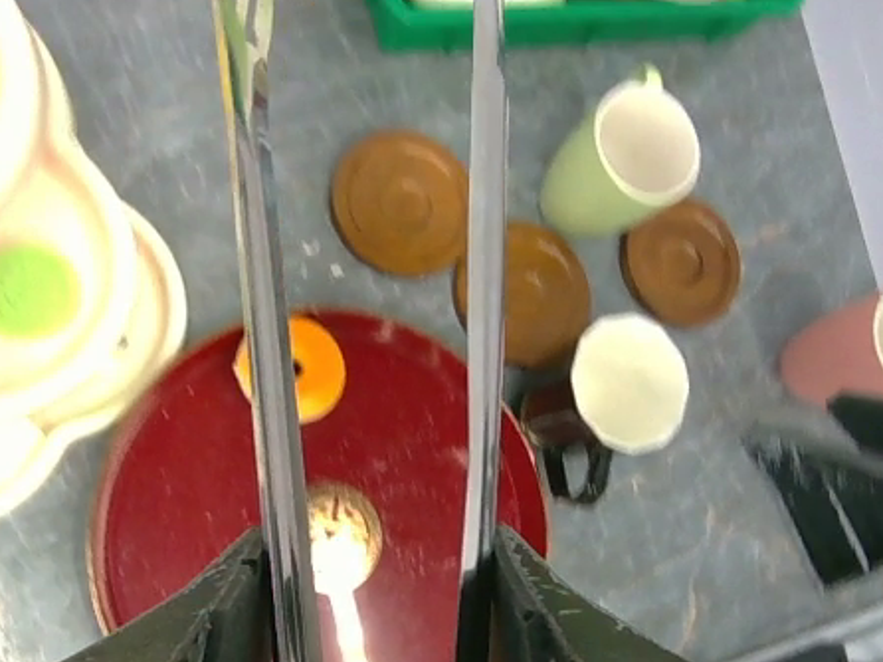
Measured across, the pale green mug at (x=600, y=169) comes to 7.8 centimeters.
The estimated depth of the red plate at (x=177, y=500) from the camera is 49.2 centimeters.
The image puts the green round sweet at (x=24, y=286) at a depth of 35.1 centimeters.
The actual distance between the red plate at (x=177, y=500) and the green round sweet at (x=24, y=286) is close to 17.9 centimeters.
